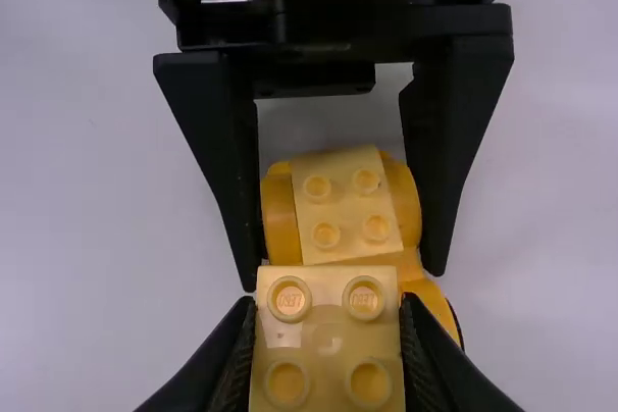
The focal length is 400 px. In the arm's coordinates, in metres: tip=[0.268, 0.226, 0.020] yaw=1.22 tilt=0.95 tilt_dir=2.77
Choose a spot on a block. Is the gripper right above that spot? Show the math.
Block: at (327, 348)
Spot straight below the gripper: (330, 318)
Offset right in the image ≈ -0.002 m
Offset up in the image ≈ -0.007 m
Image right, in the arm's axes = (cos(yaw), sin(yaw)) = (cos(1.22), sin(1.22)) = (0.344, 0.939)
Image up, in the arm's axes = (-sin(yaw), cos(yaw)) = (-0.939, 0.344)
Move = offset right * image right + offset up * image up = -0.002 * (0.344, 0.939) + (-0.007) * (-0.939, 0.344) = (0.006, -0.004) m
Goal = tip + move = (0.268, 0.226) + (0.006, -0.004) = (0.274, 0.222) m
Length of the move = sqrt(0.006^2 + (-0.004)^2) = 0.007 m
Lined up (within 0.02 m)? 0.007 < 0.02, so yes
